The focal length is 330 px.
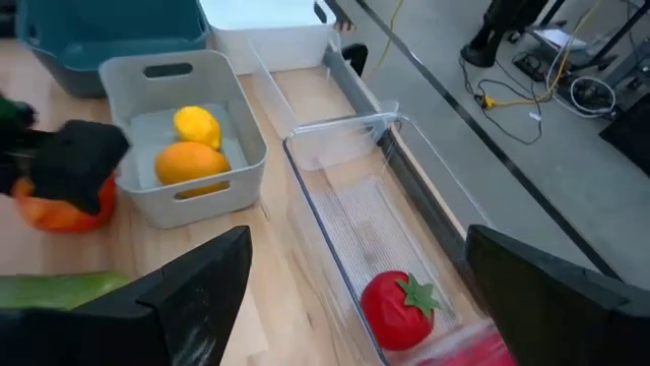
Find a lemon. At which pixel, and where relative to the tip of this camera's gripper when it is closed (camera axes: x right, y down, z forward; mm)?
(196, 126), offset (-163, -85, 274)

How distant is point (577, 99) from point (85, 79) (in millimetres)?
2865

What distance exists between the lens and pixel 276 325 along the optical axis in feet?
1.033

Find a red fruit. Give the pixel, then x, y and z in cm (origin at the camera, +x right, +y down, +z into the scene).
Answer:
(399, 307), at (6.0, 10.4, 27.9)

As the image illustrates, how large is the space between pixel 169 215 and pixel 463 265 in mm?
325

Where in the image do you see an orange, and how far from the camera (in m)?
(191, 164), 0.339 m

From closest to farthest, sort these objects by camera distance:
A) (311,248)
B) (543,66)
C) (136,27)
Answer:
1. (311,248)
2. (136,27)
3. (543,66)

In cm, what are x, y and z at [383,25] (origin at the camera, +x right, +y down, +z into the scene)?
(43.4, -124.1, 260.1)

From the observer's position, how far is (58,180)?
0.223 metres

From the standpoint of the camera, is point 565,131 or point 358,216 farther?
point 565,131

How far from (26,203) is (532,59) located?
316.4 cm

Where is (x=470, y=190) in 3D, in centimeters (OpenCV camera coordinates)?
(71.1, 3.4, 165.2)

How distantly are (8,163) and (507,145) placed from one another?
2127 millimetres

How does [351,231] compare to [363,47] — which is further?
[363,47]

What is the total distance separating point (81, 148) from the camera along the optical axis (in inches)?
9.13

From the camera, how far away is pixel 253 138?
1.247 feet

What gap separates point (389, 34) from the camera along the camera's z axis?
254.0 centimetres

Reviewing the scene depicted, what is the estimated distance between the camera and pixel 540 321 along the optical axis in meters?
0.075

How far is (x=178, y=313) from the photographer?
0.210 ft

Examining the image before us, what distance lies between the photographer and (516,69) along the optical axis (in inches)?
99.45
